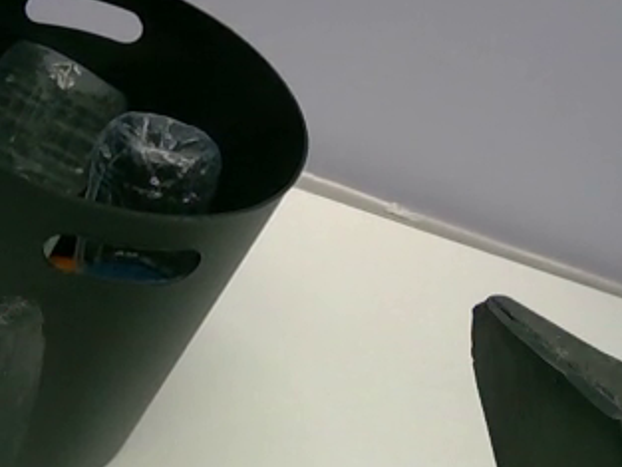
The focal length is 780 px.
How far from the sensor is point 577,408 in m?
0.10

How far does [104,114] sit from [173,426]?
23.4cm

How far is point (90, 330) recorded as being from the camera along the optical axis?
33.5 centimetres

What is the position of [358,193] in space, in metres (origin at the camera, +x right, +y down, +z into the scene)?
(0.051, -0.043, 0.841)

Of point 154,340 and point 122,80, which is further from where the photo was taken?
point 122,80

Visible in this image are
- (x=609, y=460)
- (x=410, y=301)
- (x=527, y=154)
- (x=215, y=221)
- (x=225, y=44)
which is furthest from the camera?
(x=527, y=154)

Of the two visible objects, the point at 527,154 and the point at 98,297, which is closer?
the point at 98,297

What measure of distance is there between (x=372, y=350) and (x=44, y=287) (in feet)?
1.34

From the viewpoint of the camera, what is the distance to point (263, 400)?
581 mm

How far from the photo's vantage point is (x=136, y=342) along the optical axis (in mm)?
358

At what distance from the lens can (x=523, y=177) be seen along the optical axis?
856 mm

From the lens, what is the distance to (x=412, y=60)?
75.1 centimetres

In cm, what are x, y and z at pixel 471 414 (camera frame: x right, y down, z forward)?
(13.8, 15.6, 67.6)

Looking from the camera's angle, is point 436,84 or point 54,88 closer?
point 54,88

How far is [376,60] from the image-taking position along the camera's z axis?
0.75 meters

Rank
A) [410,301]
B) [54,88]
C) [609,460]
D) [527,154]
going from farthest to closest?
1. [527,154]
2. [410,301]
3. [54,88]
4. [609,460]

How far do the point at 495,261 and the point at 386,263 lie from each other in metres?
0.16

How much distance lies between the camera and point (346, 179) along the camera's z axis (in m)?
0.84

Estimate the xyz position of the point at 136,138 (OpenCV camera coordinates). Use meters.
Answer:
(-0.083, -0.045, 0.365)

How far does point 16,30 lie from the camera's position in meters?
0.41

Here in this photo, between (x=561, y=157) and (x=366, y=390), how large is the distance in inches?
14.45

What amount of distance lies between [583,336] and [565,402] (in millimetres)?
791

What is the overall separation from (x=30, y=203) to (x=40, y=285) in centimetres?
4.3
